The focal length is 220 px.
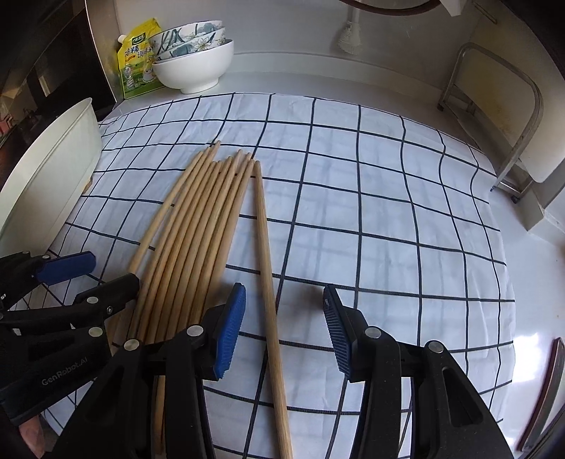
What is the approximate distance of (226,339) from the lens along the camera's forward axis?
0.261 ft

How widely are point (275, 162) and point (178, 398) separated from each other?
0.579 feet

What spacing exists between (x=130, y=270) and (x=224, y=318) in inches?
3.73

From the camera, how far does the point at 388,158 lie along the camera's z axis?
0.599 ft

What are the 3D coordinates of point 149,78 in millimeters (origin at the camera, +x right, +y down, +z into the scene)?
(-274, -332, 284)

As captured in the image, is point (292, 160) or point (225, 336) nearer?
point (225, 336)

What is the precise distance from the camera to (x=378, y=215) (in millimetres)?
152

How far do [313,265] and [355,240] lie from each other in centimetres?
3.5

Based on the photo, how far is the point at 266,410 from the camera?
0.306 feet

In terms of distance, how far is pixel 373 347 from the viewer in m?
0.068

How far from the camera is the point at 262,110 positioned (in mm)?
199

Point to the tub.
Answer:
(53, 170)

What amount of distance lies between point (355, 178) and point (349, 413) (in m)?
0.172

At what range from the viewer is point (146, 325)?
111 millimetres

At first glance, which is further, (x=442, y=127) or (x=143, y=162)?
(x=442, y=127)

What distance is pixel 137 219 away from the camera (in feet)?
0.493

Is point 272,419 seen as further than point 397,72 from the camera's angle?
No

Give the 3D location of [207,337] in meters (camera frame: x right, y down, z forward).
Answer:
(-0.030, 0.038, 0.075)
